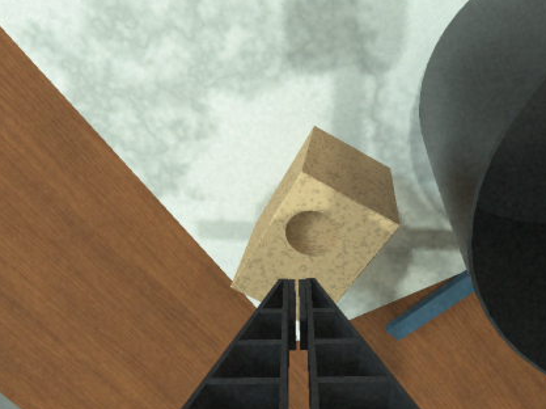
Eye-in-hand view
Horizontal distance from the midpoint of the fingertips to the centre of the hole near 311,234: 0.005 m
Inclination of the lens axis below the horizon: 58°
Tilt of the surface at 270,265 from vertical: 90°
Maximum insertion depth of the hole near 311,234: 0.007 m
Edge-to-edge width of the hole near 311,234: 0.022 m
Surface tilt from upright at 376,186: 0°
